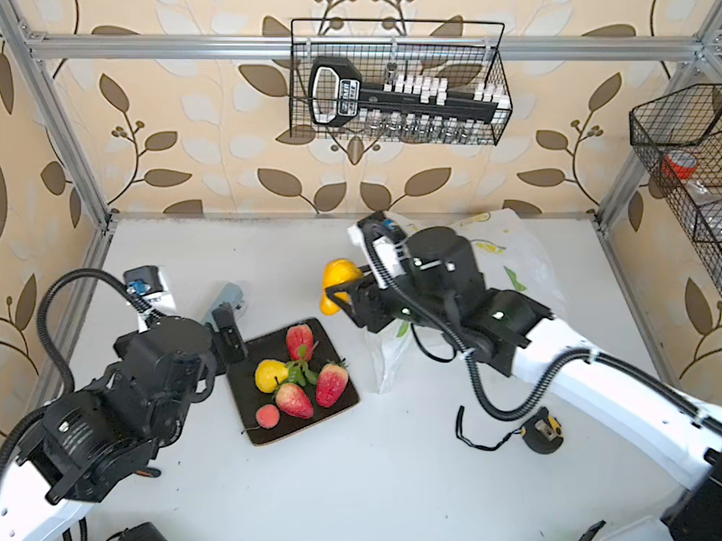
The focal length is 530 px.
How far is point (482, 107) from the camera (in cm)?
83.2
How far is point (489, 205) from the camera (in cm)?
124.5
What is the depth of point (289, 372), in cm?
91.9
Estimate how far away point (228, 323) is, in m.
0.603
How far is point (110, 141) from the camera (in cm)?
111.3
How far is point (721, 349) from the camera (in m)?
0.921
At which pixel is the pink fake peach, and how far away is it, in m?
(268, 415), 0.886 m
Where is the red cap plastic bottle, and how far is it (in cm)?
(715, 212), 71.6 cm
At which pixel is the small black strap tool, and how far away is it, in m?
(542, 433), 0.869 m
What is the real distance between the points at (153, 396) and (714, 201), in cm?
74.2
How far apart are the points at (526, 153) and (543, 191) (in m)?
0.130
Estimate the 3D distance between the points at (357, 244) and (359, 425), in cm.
39.6
